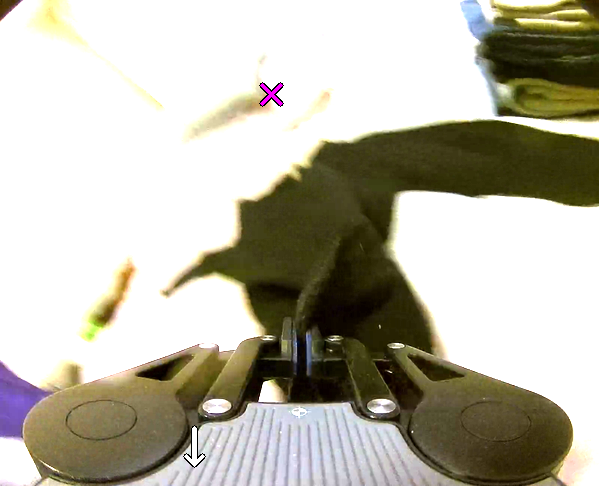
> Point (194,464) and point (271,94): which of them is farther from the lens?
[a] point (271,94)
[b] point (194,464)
[a] point (271,94)
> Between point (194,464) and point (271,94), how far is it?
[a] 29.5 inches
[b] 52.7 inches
[a] 29.5 inches
